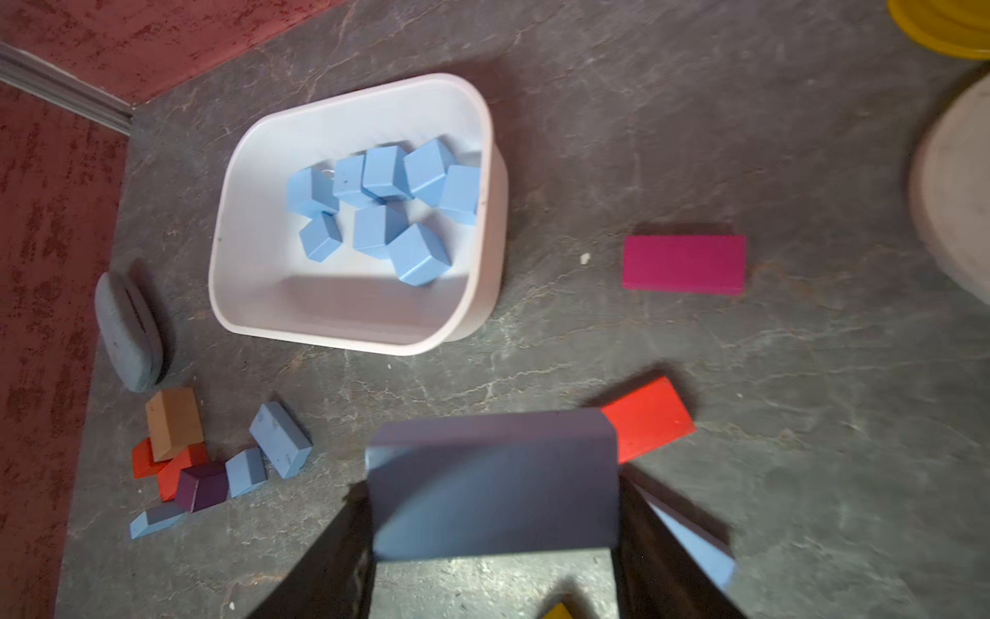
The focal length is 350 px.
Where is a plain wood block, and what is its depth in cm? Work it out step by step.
Location: (173, 411)
Opposite edges: (166, 389), (179, 452)
Apparent span = sqrt((179 - 166)**2 + (452 - 389)**2) = 64 px
Actual span ~ 6.3 cm
Depth = focal length * actual span / apparent span = 350 * 6.3 / 64 = 34.5 cm
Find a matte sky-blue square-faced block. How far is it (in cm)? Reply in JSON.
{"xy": [428, 162], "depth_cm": 25.1}
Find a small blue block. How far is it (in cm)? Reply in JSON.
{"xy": [417, 252], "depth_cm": 24.4}
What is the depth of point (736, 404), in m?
0.19
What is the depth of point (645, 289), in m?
0.21
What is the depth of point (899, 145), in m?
0.17
